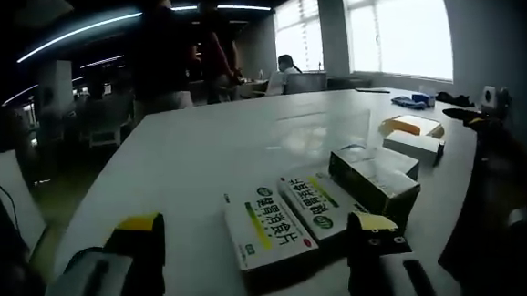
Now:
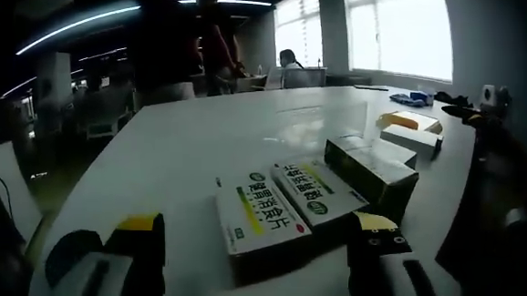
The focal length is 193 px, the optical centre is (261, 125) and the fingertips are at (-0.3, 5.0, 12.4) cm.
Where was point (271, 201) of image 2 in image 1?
[279, 217]
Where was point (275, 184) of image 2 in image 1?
[282, 199]
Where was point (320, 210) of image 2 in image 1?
[326, 225]
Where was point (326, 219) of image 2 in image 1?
[332, 233]
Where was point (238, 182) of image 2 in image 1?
[246, 198]
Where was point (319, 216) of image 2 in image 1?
[325, 230]
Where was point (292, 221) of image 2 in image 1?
[299, 236]
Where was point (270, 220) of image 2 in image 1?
[278, 235]
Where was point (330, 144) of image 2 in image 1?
[334, 156]
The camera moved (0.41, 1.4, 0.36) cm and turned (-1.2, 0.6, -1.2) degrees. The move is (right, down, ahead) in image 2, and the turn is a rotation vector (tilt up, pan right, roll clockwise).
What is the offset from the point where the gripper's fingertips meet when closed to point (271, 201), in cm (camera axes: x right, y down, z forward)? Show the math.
Match in image 1: (279, 217)
Lens distortion: too large to triangulate
Depth by eye ≈ 16.5 cm
Right of the camera ≈ 0.9 cm
Down from the camera ≈ 6.9 cm
Offset = (right, down, depth) - fingertips = (0.9, 6.9, 16.5) - (-0.3, 5.0, 12.4) = (1.2, 1.9, 4.1) cm
Between the fingers? no
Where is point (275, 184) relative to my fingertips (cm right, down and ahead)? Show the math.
Match in image 1: (282, 199)
Lens distortion: too large to triangulate
Depth by eye ≈ 20.5 cm
Right of the camera ≈ 1.6 cm
Down from the camera ≈ 6.5 cm
Offset = (right, down, depth) - fingertips = (1.6, 6.5, 20.5) - (-0.3, 5.0, 12.4) = (1.9, 1.5, 8.1) cm
Between the fingers? no
